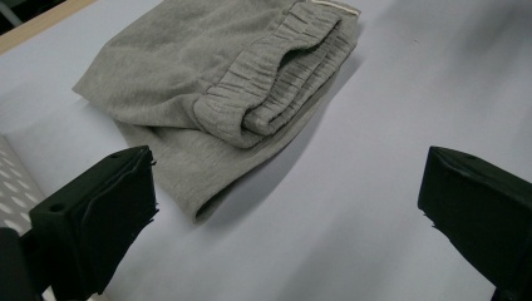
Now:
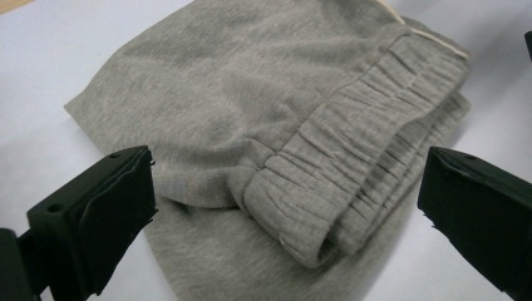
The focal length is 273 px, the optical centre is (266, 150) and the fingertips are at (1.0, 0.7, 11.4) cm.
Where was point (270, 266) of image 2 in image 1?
[219, 157]
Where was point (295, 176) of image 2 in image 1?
[226, 94]
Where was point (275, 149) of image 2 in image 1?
[214, 82]
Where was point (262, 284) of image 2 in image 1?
[213, 166]
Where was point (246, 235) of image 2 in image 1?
[201, 141]
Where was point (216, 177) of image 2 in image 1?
[175, 101]
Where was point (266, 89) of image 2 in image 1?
[208, 50]
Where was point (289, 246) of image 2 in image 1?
[223, 132]
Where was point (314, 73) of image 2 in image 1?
[243, 38]
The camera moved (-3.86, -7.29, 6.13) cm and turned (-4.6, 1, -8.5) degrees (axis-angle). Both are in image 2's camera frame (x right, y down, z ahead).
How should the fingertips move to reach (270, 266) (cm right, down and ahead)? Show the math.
Same point in image 1: (219, 157)
Lens distortion: small
With the camera's turn undone = (219, 157) rotated by (4.6, -1, 8.5) degrees = (215, 128)
Disparity in y = 128 − 266 = -138 px
Pixels from centre = 128 − 150 = -22 px
Depth = (focal length × move down − pixels from centre × move ahead) / disparity = (273 × (-7.29) − (-22) × 6.13) / (-138) = (-1990.17 − (-134.86)) / (-138) = -1855.31 / (-138) = 13.4 cm
Right of the camera = (x − centre x) × depth / focal length = (270 − 266) × 13.4 / 273 = 0.2 cm
Down from the camera = (y − centre y) × depth / focal length = (266 − 150) × 13.4 / 273 = 5.7 cm
From the fingertips = (right, down, depth) − fingertips = (0.2, 5.7, 13.4) − (1.0, 0.7, 11.4) = (-0.8, 5.0, 2.0) cm
Is that point where the fingertips would close? no
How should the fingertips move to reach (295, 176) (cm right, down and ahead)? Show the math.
Same point in image 1: (226, 94)
Lens distortion: small
With the camera's turn undone = (226, 94) rotated by (4.6, -1, 8.5) degrees = (231, 65)
Disparity in y = 65 − 176 = -111 px
Pixels from centre = 65 − 150 = -85 px
Depth = (focal length × move down − pixels from centre × move ahead) / disparity = (273 × (-7.29) − (-85) × 6.13) / (-111) = (-1990.17 − (-521.05)) / (-111) = -1469.12 / (-111) = 13.2 cm
Right of the camera = (x − centre x) × depth / focal length = (295 − 266) × 13.2 / 273 = 1.4 cm
Down from the camera = (y − centre y) × depth / focal length = (176 − 150) × 13.2 / 273 = 1.3 cm
From the fingertips = (right, down, depth) − fingertips = (1.4, 1.3, 13.2) − (1.0, 0.7, 11.4) = (0.4, 0.6, 1.8) cm
Is that point where the fingertips would close? no
